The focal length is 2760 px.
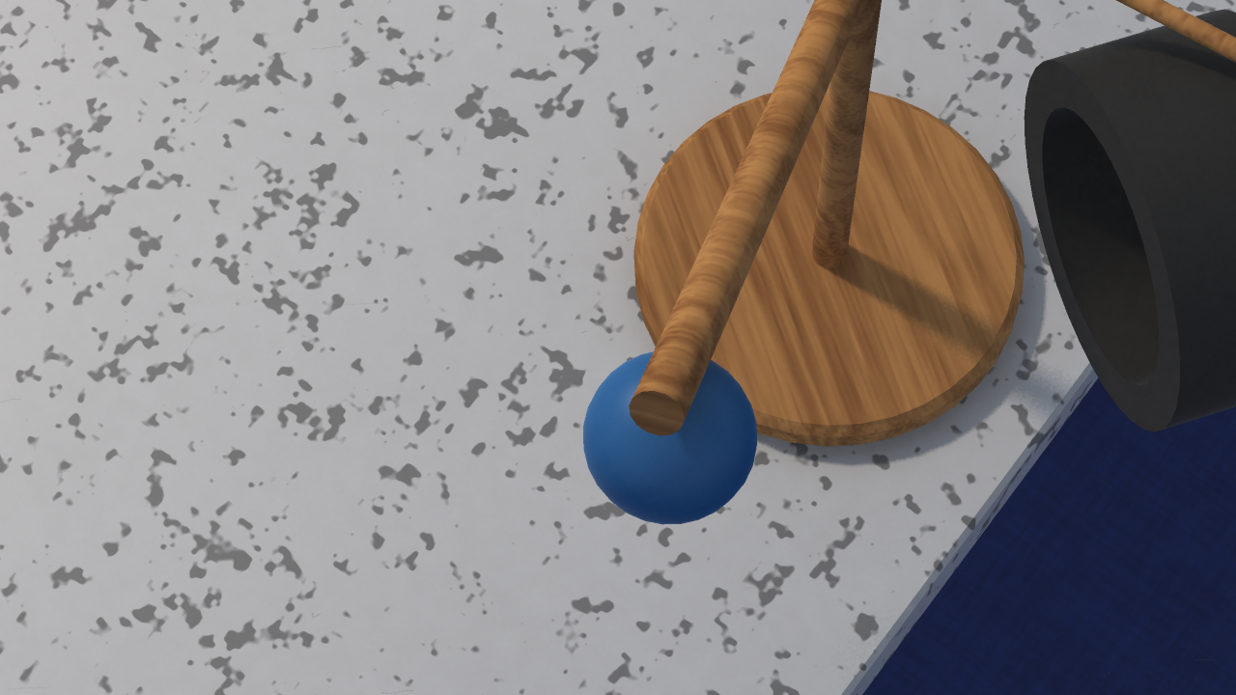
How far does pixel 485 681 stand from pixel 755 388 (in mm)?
131

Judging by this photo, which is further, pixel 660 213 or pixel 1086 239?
pixel 660 213

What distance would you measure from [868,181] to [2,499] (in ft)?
1.013

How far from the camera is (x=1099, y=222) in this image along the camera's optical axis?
76.3 centimetres

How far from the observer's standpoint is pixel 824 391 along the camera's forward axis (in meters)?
0.909

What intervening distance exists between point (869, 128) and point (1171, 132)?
27.3 cm

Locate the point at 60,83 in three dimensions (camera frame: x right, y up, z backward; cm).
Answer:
(-19.7, 9.3, -97.7)

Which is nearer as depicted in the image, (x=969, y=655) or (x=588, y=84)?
(x=588, y=84)

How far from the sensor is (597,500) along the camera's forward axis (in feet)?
2.984

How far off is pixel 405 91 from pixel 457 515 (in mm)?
161

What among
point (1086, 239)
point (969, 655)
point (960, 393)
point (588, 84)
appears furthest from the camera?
point (969, 655)

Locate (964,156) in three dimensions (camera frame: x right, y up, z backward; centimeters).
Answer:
(11.8, 6.5, -94.3)

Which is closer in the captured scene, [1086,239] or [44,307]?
[1086,239]

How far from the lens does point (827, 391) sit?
2.982 ft

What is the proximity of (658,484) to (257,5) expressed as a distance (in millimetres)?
427

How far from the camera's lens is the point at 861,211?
935mm

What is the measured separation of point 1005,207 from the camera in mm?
935

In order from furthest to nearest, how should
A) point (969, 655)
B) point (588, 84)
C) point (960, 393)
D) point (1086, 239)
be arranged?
point (969, 655)
point (588, 84)
point (960, 393)
point (1086, 239)

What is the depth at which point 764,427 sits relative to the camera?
2.981 feet

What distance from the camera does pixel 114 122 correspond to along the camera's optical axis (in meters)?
0.970

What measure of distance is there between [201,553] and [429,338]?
0.346 ft

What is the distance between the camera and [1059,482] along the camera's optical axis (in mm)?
1571

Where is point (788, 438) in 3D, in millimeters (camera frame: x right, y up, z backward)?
(56, -30, -911)
